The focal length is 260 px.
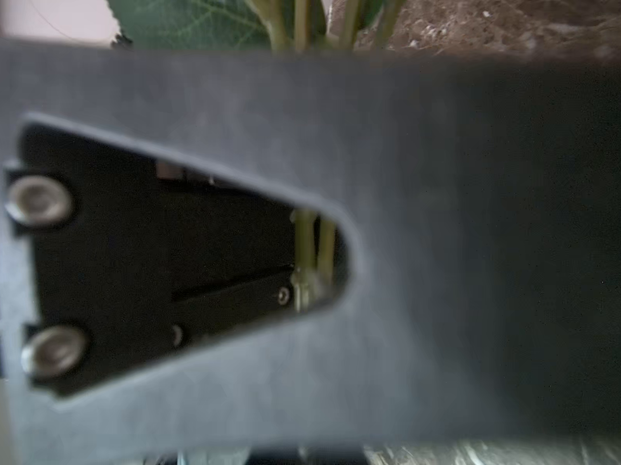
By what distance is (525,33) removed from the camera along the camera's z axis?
198 mm

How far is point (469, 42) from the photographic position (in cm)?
23.1

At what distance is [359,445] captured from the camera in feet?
0.065

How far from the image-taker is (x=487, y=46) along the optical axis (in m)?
0.218

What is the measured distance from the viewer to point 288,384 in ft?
0.067

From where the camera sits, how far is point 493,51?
213 mm

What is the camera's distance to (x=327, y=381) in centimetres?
2.0

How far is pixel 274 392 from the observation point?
0.069ft
